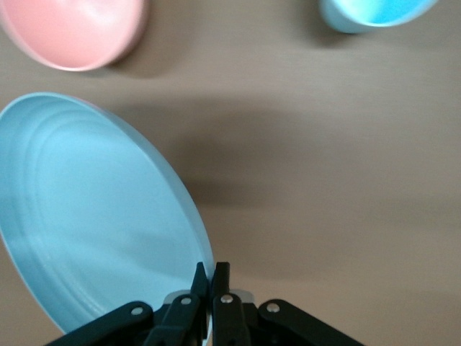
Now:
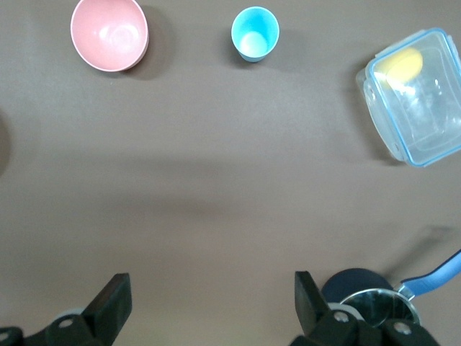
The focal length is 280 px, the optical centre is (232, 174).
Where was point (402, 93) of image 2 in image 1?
out of view
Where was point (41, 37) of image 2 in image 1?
out of view
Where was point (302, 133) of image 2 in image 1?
[439, 167]
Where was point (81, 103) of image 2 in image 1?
hidden
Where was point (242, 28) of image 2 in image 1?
out of view
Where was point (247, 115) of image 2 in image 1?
[335, 137]
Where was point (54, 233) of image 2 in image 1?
[39, 307]
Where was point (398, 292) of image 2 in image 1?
out of view
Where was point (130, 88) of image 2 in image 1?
[123, 94]
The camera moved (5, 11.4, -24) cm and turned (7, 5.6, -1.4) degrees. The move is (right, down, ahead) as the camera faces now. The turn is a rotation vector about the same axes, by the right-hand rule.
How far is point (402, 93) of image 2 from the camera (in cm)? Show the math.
Match in image 1: out of view, so can't triangulate
Depth by eye ≈ 46.9 cm
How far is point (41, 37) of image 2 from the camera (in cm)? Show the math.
Match in image 1: out of view, so can't triangulate
Depth by eye ≈ 53.8 cm
